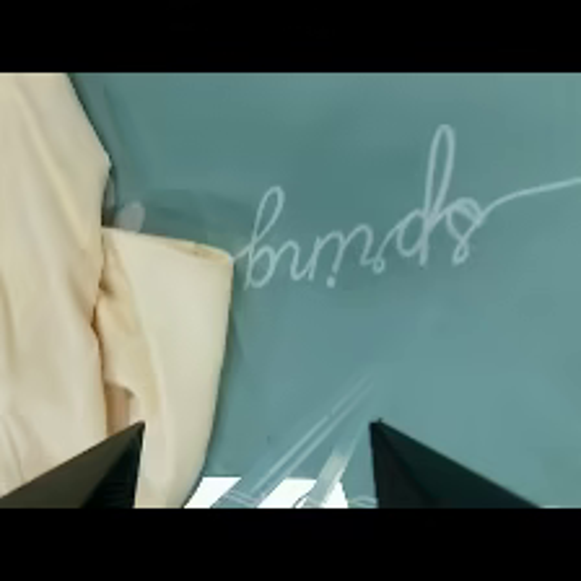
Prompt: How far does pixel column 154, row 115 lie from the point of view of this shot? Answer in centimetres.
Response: I'd estimate 24.4 cm.

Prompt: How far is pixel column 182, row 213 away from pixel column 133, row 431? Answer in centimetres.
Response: Roughly 10.7 cm in a straight line.

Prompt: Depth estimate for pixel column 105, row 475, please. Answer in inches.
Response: It's 6.1 in away.

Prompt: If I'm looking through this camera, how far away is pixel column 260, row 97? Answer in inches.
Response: It's about 8.6 in away.

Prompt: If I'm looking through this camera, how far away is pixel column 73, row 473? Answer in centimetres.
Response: About 14.9 cm.

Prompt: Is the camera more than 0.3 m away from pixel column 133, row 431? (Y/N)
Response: N

